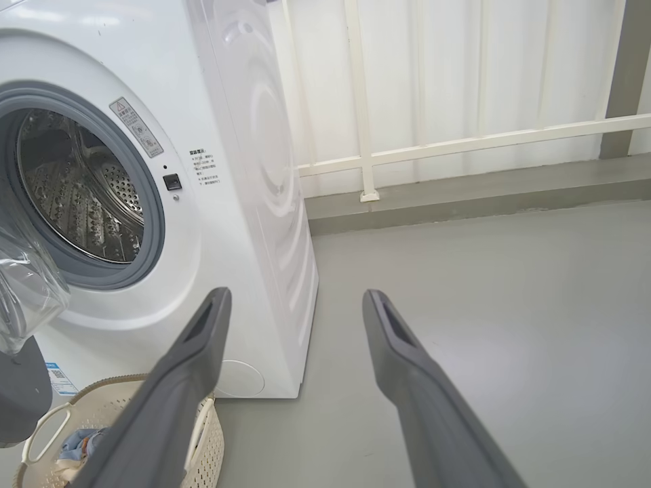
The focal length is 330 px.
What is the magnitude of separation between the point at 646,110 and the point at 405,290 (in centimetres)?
94.9

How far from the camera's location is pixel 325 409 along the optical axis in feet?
2.014

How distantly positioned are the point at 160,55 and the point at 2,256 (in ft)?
0.977

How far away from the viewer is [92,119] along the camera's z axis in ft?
1.314

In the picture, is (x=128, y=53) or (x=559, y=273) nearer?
(x=128, y=53)

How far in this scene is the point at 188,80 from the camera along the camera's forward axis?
362 millimetres

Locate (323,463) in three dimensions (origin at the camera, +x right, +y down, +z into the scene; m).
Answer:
(-0.003, 0.345, 0.528)

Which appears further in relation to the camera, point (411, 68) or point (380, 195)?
point (380, 195)

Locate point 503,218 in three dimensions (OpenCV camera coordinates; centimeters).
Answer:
(56.7, -8.1, 114.5)

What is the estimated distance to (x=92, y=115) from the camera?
0.398 m

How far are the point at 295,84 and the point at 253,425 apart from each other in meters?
1.016

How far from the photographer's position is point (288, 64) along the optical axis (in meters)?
1.093

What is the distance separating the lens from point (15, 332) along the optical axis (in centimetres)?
33.5

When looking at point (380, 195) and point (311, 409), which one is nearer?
point (311, 409)

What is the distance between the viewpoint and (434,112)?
1155 mm

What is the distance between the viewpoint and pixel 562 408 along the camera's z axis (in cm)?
55.9

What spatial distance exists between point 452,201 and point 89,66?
106.8cm

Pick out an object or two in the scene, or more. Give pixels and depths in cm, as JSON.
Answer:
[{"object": "white railing", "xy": [463, 143], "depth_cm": 117.1}, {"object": "low grey kerb", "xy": [497, 188], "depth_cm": 119.9}, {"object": "pale ribbed wall", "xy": [450, 68], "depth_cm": 108.6}]
